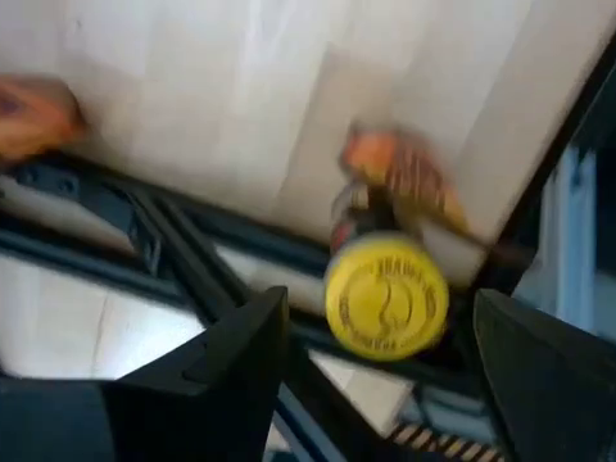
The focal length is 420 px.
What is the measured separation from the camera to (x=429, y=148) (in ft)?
0.84

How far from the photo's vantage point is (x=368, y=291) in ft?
0.55

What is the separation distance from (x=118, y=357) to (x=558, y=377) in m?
0.33

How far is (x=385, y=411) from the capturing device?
0.34 meters

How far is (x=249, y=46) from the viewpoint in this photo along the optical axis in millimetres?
239

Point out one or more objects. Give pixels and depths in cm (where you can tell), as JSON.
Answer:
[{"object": "reddish-orange packet", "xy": [404, 179]}, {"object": "yellow-lidded jar", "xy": [386, 295], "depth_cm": 16.9}]

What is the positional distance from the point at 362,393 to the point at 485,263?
145mm

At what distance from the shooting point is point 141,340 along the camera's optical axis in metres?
0.32

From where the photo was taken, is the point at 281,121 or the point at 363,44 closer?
the point at 363,44

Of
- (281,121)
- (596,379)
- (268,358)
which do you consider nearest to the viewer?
(596,379)

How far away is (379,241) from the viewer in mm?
164

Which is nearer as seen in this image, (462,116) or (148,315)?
(462,116)

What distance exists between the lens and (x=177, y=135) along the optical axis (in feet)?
0.86

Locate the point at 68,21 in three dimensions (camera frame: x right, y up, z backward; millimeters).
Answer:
(-134, 118, -241)

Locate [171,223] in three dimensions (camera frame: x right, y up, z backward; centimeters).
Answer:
(-7.6, 0.4, -23.6)

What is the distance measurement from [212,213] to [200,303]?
7.9 cm

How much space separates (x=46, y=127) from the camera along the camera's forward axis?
0.23m
